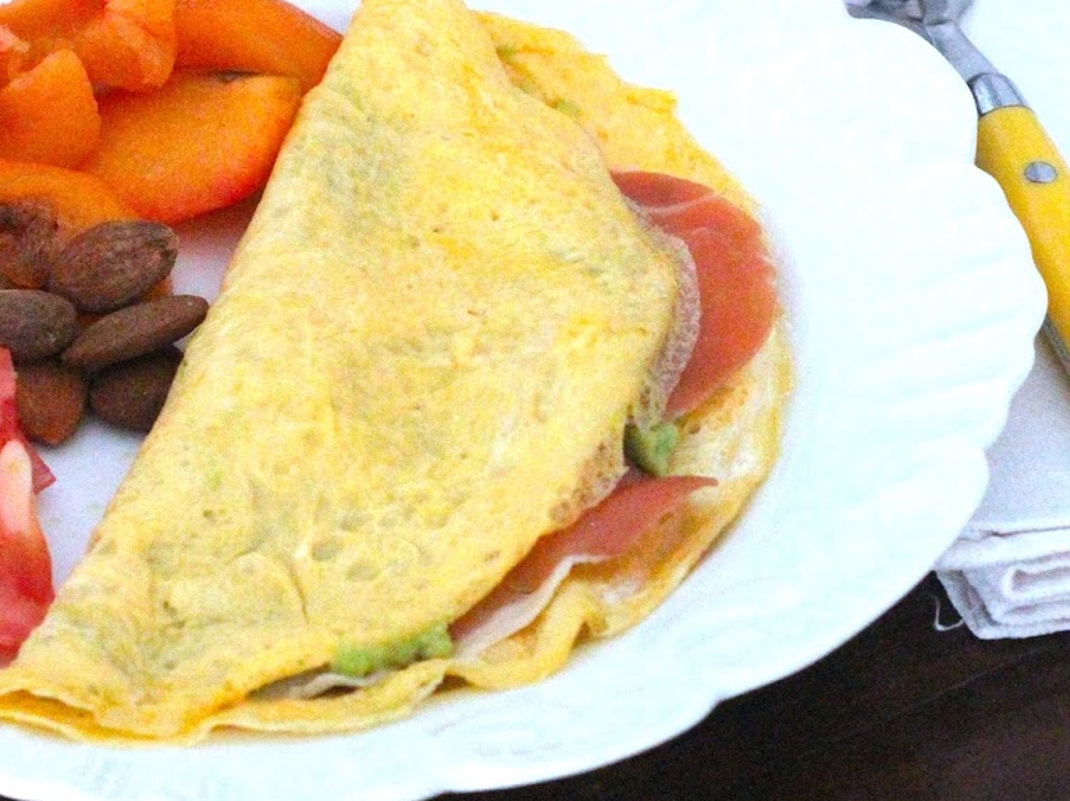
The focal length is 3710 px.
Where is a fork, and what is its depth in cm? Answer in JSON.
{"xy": [1009, 131], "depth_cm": 73.1}
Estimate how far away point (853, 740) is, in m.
0.65
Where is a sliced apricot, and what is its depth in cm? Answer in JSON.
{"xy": [195, 142], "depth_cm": 72.8}
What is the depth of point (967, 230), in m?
0.69
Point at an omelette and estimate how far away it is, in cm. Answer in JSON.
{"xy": [415, 405], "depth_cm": 68.3}
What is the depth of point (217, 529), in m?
0.66
